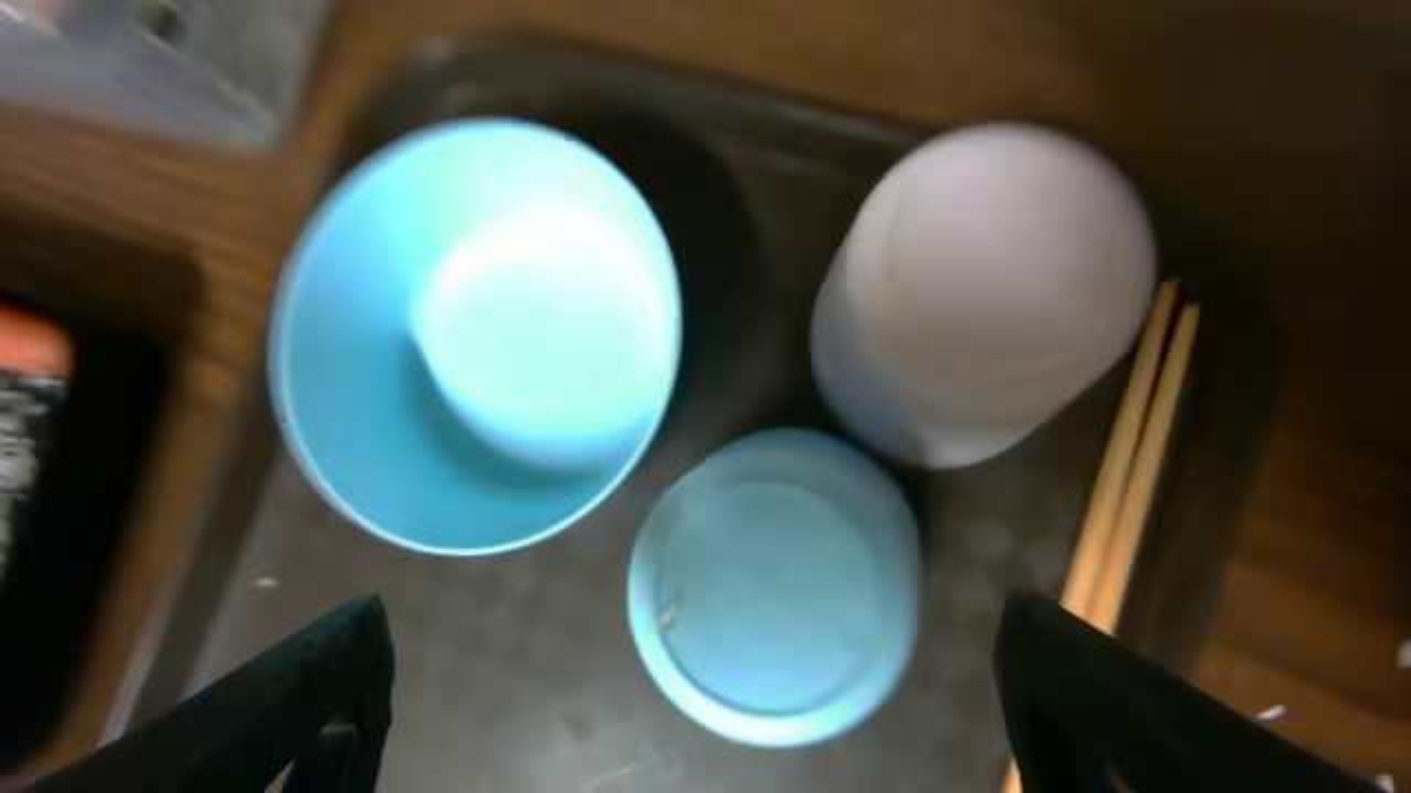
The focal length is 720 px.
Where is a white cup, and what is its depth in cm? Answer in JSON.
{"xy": [993, 276], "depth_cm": 13.6}
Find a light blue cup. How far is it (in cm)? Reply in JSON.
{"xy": [477, 331], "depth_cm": 24.6}
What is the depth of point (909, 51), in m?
0.23
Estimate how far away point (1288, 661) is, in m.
0.19
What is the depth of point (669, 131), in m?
0.24
